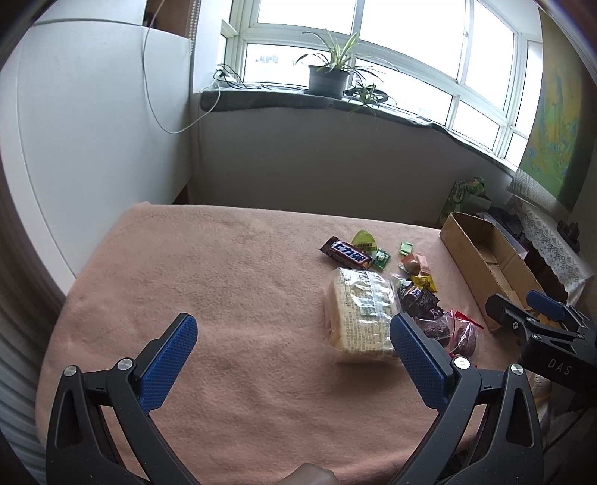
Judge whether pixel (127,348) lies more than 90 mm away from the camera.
Yes
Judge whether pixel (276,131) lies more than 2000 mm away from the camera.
No
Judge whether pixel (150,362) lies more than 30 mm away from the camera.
Yes
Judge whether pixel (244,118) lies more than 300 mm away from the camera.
Yes
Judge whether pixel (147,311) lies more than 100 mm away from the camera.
Yes
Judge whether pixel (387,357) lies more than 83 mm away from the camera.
Yes
